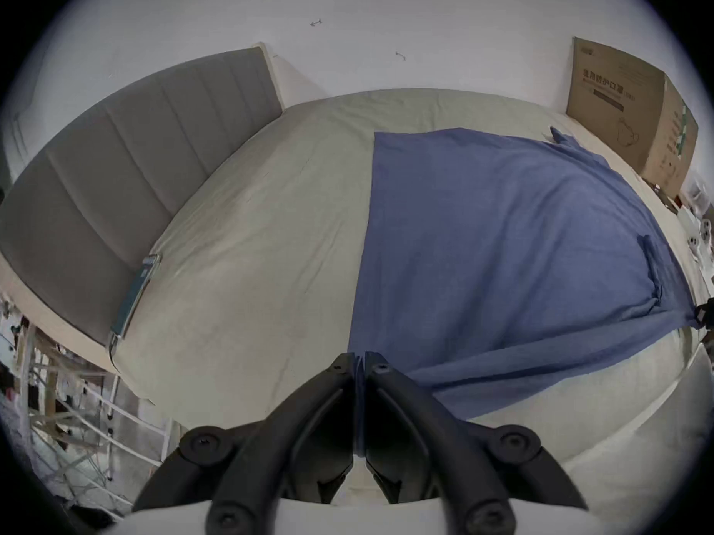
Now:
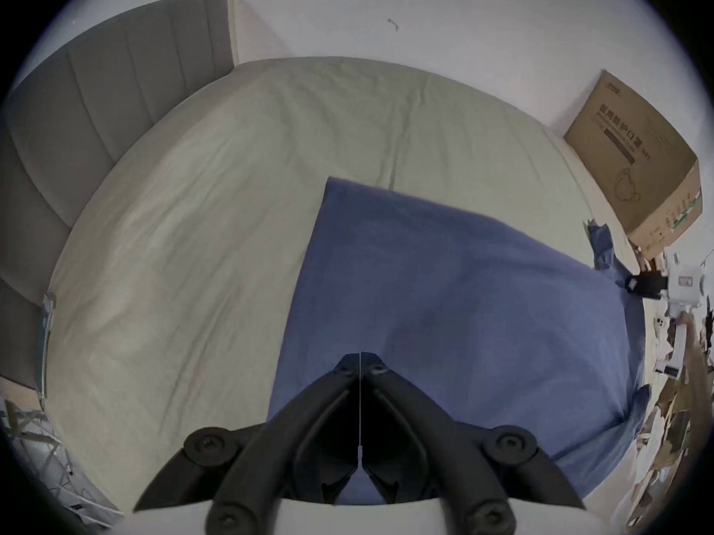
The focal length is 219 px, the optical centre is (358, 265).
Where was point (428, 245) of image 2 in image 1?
[464, 172]
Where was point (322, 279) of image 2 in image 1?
[408, 188]
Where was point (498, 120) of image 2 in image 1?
[499, 111]
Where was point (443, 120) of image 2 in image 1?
[457, 117]
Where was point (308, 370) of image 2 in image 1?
[413, 223]
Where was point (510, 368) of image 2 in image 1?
[540, 225]
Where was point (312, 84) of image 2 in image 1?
[357, 111]
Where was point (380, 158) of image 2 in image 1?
[422, 141]
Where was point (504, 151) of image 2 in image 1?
[506, 128]
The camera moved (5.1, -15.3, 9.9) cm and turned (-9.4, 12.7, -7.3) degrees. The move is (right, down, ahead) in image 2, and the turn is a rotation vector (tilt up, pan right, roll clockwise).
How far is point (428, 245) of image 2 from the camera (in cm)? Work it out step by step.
In image 1: (464, 172)
Lens distortion: too large to triangulate
Depth ≈ 19.4 cm
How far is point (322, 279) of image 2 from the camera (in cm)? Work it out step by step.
In image 1: (408, 188)
Lens distortion: small
Corrected for the turn = (408, 188) rotated by (9.4, -12.7, 7.3) degrees = (372, 152)
Parallax in y = 152 - 279 = -127 px
Pixels from centre = 152 - 265 = -113 px
Depth = (focal length * move down - pixels from centre * move ahead) / parallax = (219 * (-15.3) - (-113) * 9.9) / (-127) = (-3350.7 - (-1118.7)) / (-127) = -2232 / (-127) = 17.6 cm
